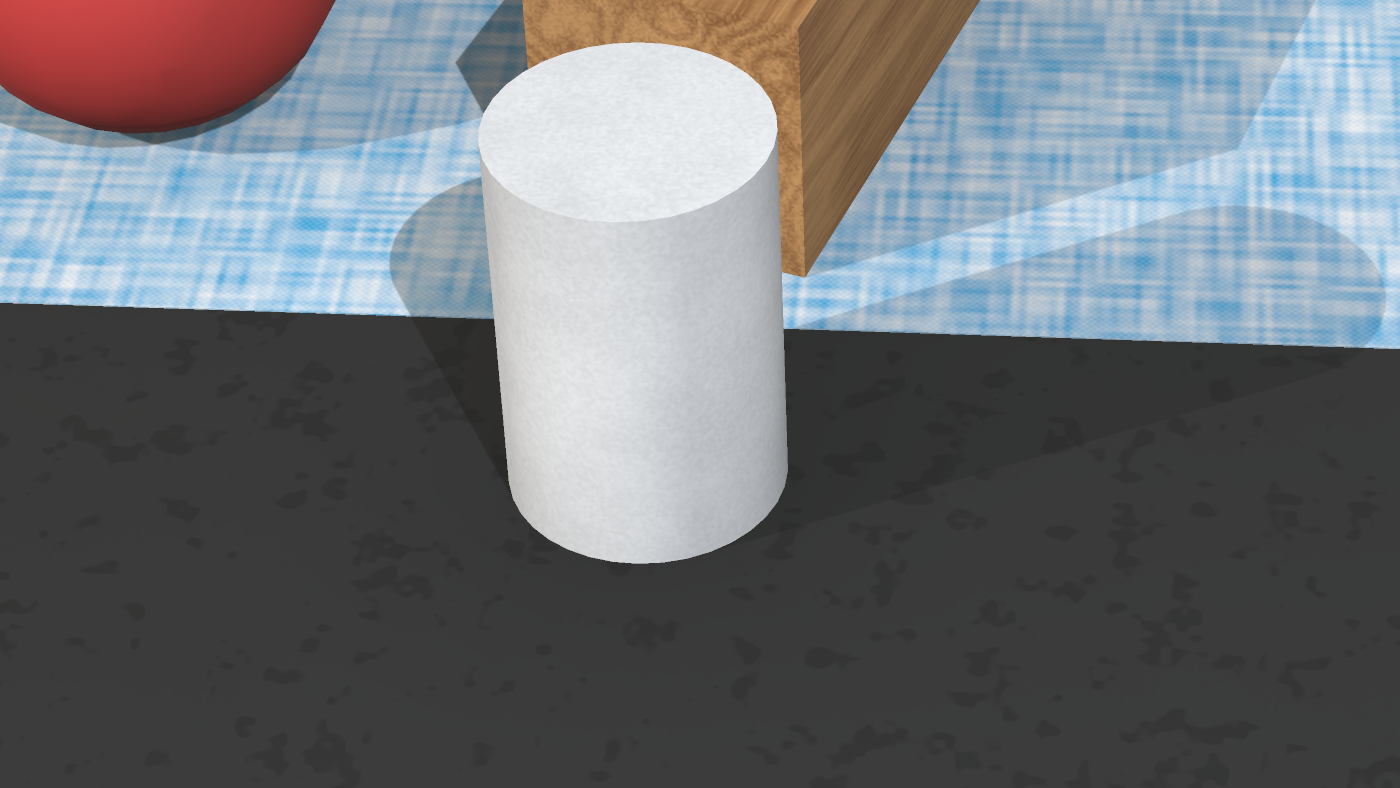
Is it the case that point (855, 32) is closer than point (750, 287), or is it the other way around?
point (750, 287)

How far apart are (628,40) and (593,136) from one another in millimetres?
57

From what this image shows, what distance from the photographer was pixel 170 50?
59.3 cm

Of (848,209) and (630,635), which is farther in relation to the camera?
(848,209)

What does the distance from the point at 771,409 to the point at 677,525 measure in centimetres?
2.0

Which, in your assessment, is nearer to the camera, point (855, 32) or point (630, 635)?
point (630, 635)

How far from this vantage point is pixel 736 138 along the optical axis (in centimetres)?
52.2

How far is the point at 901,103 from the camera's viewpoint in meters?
0.616

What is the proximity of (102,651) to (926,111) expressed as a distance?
160mm

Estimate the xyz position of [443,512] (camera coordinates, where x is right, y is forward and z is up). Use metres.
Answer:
(-0.035, 0.556, -0.016)

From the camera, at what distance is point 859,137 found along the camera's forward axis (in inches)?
23.65

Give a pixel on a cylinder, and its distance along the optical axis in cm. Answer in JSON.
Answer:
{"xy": [637, 299], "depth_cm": 51.7}

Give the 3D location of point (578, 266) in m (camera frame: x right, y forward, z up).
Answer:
(-0.015, 0.515, 0.016)

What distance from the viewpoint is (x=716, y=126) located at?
1.718 feet

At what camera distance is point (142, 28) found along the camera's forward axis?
58.9 cm

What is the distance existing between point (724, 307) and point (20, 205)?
138mm

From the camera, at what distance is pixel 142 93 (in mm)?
598

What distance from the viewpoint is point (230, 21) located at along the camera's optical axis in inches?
23.39
